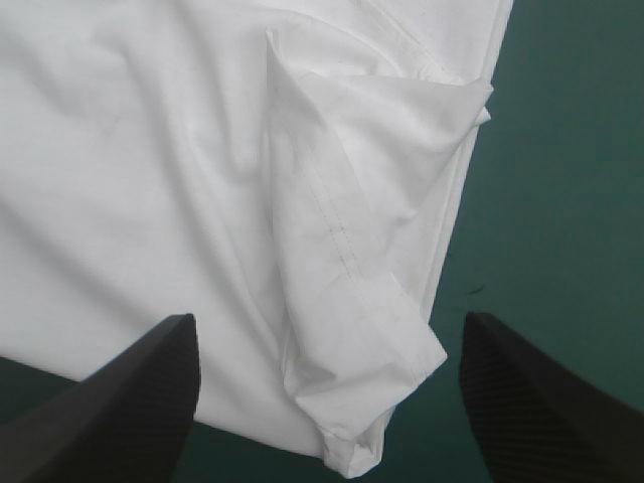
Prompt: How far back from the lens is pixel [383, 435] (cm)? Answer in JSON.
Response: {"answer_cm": 25.9}

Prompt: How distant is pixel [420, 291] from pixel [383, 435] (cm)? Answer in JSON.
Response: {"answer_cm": 7.7}

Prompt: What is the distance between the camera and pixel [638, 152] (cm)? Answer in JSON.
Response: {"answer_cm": 25.5}

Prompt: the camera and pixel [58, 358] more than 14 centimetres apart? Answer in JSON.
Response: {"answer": true}

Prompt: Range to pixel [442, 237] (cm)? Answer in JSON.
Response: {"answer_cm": 25.8}

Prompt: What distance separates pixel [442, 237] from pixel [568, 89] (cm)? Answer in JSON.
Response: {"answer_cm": 9.9}

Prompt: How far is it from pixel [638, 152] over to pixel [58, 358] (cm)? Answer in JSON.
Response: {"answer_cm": 32.0}

